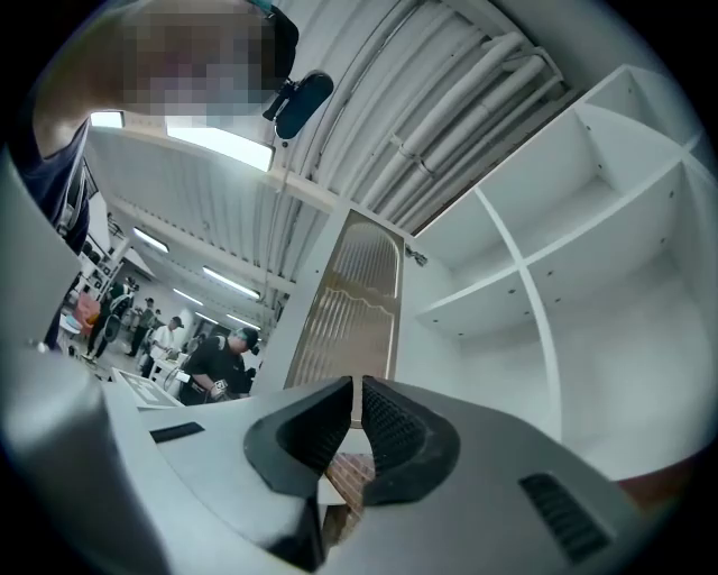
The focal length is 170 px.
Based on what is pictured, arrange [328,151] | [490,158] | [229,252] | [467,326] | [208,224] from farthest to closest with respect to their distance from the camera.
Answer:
[229,252]
[208,224]
[328,151]
[490,158]
[467,326]

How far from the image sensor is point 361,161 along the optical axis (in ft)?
3.96

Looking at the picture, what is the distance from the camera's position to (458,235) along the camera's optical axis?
533 mm

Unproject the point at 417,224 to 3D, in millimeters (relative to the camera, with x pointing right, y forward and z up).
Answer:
(457, 1241, 533)

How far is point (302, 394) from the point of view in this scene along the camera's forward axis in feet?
0.25

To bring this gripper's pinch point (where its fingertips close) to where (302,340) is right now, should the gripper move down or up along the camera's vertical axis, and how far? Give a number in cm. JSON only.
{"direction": "down", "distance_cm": 3.5}

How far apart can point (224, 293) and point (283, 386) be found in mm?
4257

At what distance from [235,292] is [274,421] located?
160.95 inches

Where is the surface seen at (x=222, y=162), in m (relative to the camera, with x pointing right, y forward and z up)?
(-1.211, 1.031, 1.147)

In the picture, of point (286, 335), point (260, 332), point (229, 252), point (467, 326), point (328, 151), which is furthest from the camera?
point (260, 332)

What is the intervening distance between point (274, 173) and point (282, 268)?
173.6 cm

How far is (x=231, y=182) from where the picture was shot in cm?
145.6

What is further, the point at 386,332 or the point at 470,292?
the point at 386,332

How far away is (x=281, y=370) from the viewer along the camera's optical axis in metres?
0.25

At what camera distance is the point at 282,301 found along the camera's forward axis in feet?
10.76

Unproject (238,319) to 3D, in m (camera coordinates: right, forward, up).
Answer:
(-2.864, 3.483, -0.650)

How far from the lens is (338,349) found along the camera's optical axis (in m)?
0.32

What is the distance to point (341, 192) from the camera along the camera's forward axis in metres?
1.48

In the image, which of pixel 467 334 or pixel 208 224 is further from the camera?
pixel 208 224

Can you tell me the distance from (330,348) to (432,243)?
0.52 meters

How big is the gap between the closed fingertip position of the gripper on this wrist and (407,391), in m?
0.04

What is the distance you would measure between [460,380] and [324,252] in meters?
0.53

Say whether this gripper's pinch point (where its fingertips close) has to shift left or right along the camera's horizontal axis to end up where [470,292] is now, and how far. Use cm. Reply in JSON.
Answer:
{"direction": "right", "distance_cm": 23.2}

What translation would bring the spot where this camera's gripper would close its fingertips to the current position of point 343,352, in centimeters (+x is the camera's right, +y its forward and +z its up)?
(-2.4, 21.2, -6.4)

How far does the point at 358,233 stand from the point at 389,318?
0.26 meters

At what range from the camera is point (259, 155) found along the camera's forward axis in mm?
898
